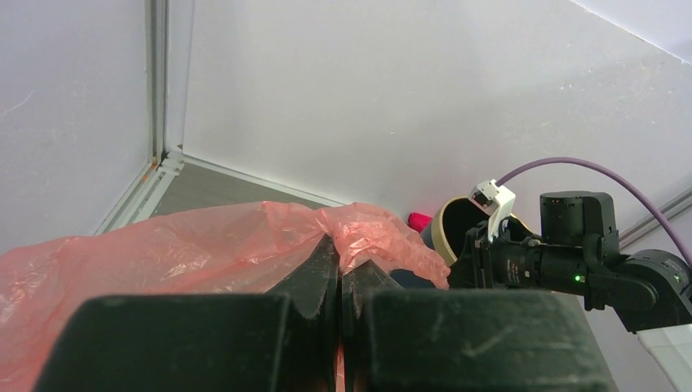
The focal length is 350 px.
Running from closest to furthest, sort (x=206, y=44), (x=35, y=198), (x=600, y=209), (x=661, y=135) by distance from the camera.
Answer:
(x=600, y=209) → (x=35, y=198) → (x=206, y=44) → (x=661, y=135)

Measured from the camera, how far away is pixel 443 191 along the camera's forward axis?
0.874m

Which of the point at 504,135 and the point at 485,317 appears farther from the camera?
the point at 504,135

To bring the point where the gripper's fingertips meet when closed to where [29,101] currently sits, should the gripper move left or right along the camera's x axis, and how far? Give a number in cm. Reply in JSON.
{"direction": "left", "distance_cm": 36.4}

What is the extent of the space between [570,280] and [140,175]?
81.7 centimetres

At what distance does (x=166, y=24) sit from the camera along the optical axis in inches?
24.63

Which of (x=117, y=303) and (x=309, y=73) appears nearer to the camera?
(x=117, y=303)

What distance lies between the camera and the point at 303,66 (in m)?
0.682

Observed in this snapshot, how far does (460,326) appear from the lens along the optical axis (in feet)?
0.106

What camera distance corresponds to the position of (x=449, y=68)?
26.28 inches

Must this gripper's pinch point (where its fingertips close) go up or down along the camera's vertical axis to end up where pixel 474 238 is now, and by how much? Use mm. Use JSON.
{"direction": "down", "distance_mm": 34}

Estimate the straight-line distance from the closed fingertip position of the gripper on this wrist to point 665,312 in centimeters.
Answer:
36.4

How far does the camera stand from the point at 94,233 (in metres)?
0.665

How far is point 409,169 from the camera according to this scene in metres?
0.833

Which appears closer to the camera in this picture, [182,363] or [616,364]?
[182,363]

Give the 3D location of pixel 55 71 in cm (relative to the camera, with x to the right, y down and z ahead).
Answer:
(-35.6, -15.5, 42.8)

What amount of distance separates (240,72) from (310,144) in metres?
0.211

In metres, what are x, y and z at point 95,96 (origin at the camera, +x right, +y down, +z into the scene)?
(-0.377, -0.153, 0.525)

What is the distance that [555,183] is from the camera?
83.1 cm

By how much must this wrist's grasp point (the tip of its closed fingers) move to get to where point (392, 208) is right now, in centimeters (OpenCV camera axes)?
(12.4, 0.9, 77.6)

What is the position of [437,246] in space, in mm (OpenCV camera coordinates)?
(152, 79, 582)

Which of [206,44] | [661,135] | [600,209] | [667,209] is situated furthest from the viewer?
[667,209]

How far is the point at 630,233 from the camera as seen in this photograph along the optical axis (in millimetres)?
915

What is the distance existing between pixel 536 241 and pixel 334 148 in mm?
489

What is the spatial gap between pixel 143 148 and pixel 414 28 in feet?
2.016

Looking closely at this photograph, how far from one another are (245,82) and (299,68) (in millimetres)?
118

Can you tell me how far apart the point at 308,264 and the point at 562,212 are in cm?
37.7
